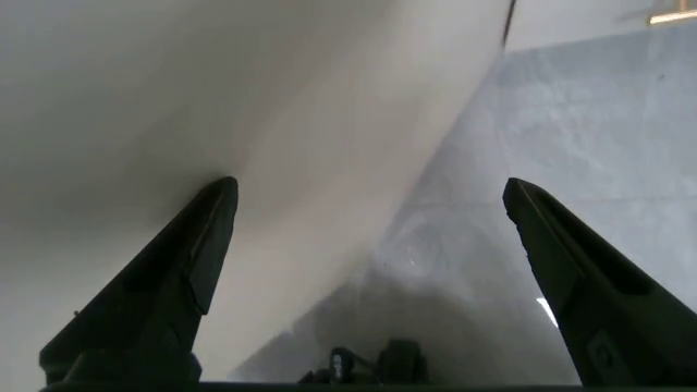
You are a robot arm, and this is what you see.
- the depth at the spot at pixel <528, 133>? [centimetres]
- 56.8 centimetres
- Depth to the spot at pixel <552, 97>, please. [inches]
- 21.7 inches
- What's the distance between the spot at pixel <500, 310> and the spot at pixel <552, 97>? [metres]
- 0.359 metres
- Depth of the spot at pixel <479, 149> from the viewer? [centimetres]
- 59.8 centimetres
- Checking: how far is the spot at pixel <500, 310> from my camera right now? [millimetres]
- 605 millimetres
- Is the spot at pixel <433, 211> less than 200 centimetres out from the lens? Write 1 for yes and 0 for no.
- 1
